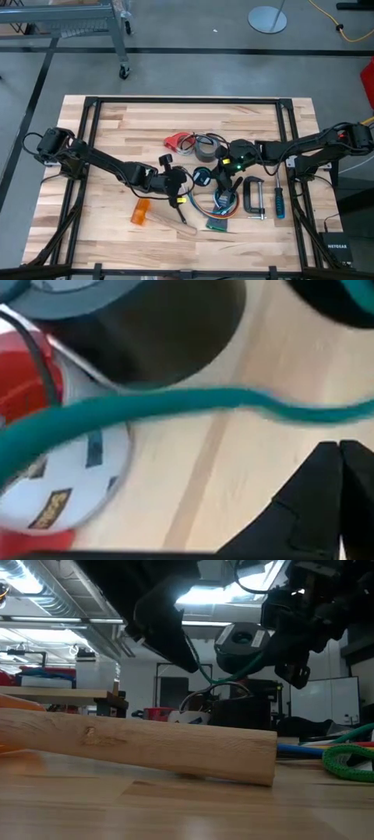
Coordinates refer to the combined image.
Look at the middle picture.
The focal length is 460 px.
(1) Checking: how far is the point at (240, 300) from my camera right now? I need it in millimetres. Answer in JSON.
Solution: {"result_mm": 253}
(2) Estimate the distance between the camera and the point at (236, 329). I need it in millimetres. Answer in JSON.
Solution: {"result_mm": 255}
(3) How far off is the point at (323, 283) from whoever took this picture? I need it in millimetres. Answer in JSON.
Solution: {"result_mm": 98}
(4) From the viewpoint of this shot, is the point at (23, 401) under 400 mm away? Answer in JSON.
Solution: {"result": true}
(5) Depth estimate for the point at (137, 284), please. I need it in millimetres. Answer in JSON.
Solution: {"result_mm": 194}
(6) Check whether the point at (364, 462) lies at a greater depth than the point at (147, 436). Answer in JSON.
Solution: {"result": false}
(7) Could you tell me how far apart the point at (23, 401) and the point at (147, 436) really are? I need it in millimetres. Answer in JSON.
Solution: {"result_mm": 68}
